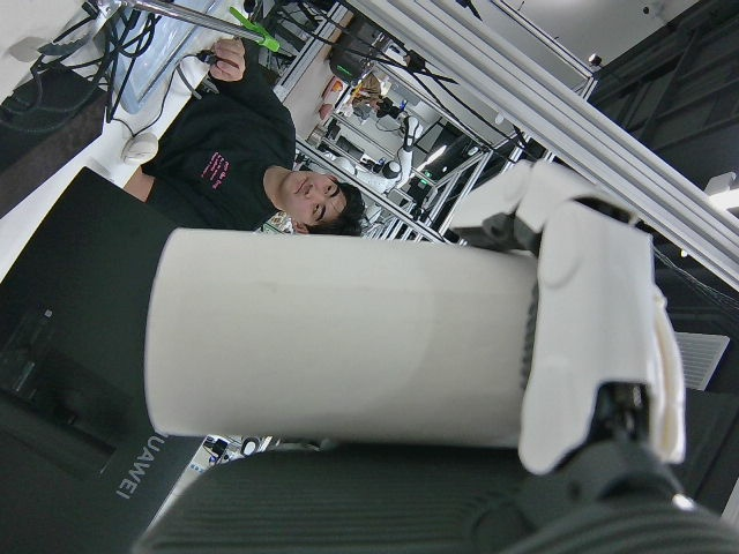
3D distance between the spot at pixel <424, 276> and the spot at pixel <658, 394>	1.9 in
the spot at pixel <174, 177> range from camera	55.3 in
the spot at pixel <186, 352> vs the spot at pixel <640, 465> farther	the spot at pixel <186, 352>
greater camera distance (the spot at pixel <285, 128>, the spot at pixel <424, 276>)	the spot at pixel <285, 128>
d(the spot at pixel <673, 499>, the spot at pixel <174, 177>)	58.1 in
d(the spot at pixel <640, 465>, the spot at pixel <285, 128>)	63.3 in
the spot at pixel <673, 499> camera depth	2.8 in
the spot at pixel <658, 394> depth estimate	3.2 in
